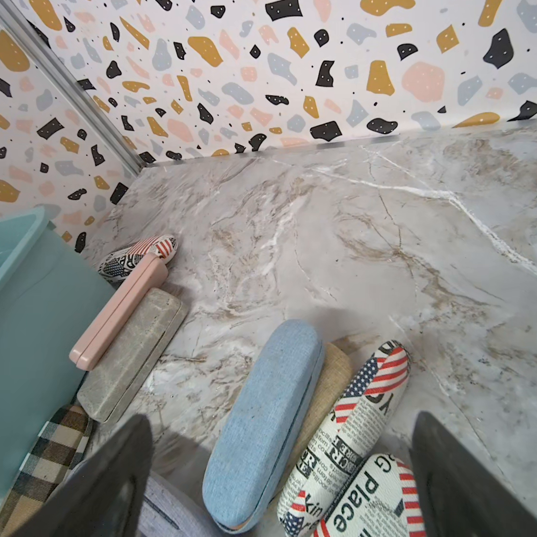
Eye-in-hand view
Input: Does the end effector need a leftward or rightward shift to align with the grey case at x=113, y=383?
Output: It's left for the grey case at x=113, y=383.
Input: In the gripper's own coordinates, how far up or down is the light blue case at x=248, y=461 from its approach axis?
Output: About 16.3 cm down.
Input: do i go right to grab the light blue case at x=248, y=461? Reply YES or NO.
Output: NO
